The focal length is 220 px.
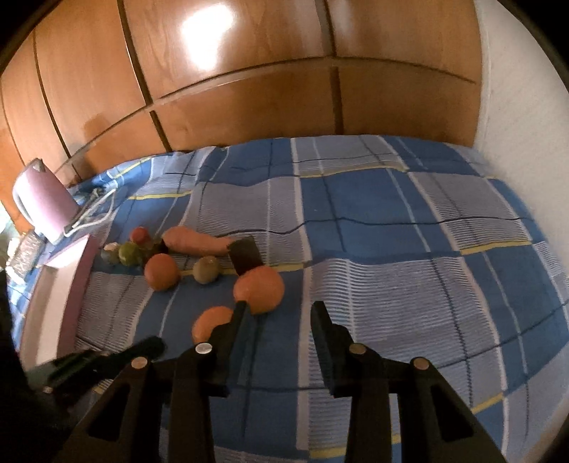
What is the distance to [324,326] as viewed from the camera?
0.095 m

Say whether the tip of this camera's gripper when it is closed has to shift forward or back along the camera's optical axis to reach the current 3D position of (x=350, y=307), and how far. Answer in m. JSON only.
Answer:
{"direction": "forward", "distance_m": 0.030}

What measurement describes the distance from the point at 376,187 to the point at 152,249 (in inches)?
11.15

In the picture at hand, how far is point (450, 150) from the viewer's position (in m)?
0.307

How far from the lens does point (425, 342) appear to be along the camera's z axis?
0.416 feet

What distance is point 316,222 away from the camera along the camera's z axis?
22.0cm

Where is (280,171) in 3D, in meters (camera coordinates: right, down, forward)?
(0.001, -0.115, 0.314)

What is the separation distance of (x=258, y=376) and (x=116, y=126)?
60.0cm

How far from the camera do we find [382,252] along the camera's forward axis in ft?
0.631

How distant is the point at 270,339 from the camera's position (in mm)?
155

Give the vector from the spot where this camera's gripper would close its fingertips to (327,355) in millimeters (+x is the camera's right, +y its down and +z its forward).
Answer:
(18, 6, -51)

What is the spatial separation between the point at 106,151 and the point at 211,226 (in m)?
0.479

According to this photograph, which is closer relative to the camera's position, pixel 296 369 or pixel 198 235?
pixel 296 369

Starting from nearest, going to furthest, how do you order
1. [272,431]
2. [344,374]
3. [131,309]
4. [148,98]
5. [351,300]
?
[344,374] < [272,431] < [351,300] < [131,309] < [148,98]

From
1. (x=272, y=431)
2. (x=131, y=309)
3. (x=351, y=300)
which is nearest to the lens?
(x=272, y=431)

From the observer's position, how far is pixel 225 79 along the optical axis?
0.321 metres

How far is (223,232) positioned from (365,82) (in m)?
0.388

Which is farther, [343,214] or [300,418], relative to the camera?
[343,214]

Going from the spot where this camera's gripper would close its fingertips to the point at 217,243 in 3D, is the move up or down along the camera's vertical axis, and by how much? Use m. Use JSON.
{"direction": "up", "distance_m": 0.041}

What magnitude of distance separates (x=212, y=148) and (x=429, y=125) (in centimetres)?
47.9

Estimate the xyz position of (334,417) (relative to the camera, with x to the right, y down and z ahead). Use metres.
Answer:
(0.034, 0.105, 0.103)

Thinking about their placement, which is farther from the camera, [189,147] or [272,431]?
[189,147]

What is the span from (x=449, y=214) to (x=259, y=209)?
24.0cm

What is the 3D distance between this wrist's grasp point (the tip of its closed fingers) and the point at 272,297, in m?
0.030

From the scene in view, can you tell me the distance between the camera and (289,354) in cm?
14.2

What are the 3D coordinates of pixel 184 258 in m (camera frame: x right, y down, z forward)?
(-0.109, 0.012, 0.234)

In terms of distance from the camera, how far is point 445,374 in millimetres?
104
